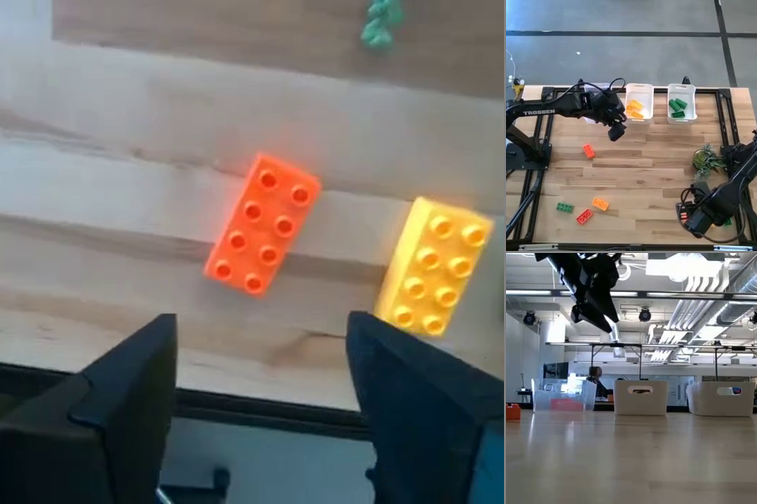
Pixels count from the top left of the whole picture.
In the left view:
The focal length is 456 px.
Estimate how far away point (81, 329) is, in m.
0.26
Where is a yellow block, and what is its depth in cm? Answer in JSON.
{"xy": [436, 266], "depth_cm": 21.3}
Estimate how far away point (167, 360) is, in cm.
9.2
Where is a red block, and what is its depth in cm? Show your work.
Location: (261, 225)
Opposite edges: (233, 288), (291, 165)
Span in pixels = √((291 − 233)² + (288 − 165)²) = 136 px
Actual span ≈ 6.5 cm
Depth = focal length × actual span ÷ span in pixels = 456 × 6.5 ÷ 136 = 21.8 cm
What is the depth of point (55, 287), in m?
0.25
